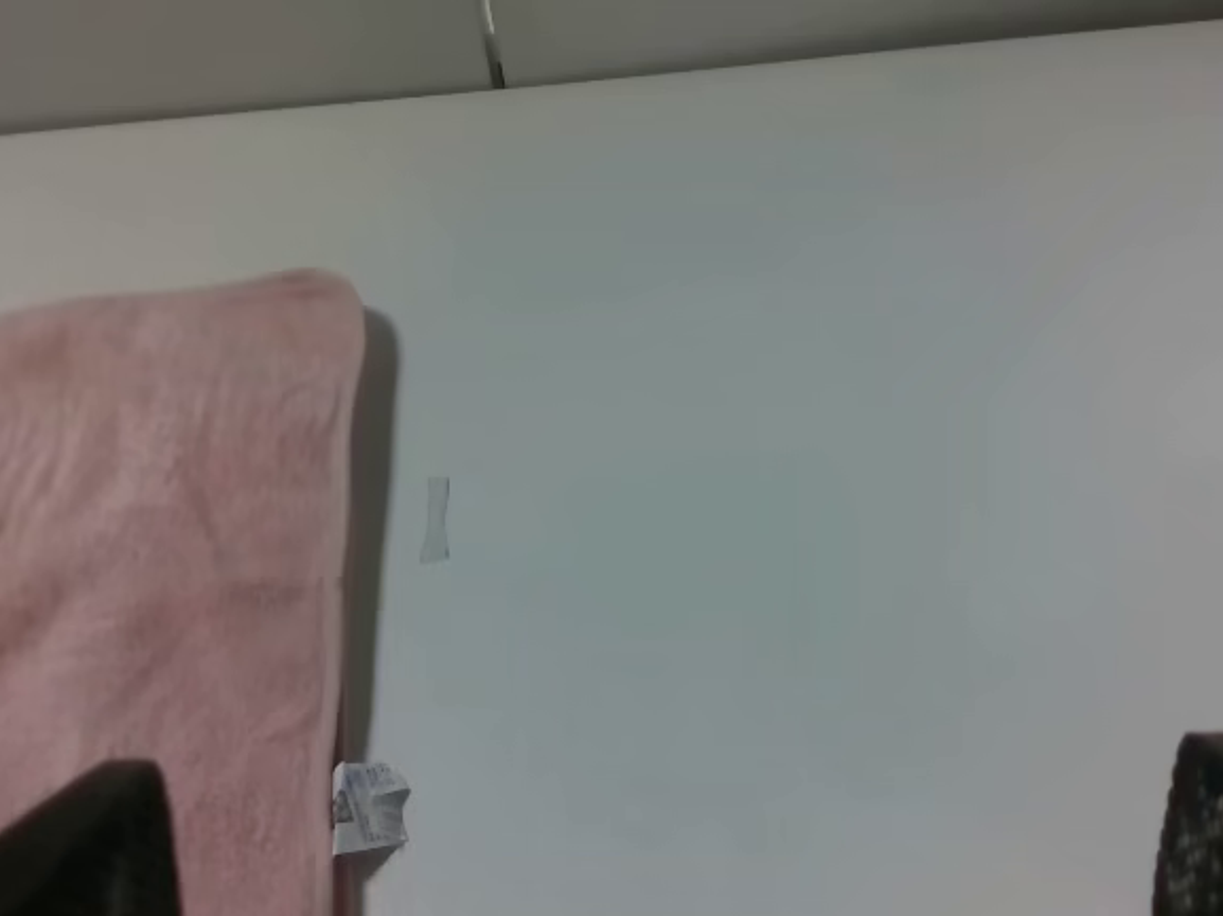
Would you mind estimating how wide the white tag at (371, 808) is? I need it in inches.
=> 0.9 inches.
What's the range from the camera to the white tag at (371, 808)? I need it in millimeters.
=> 400 millimeters.
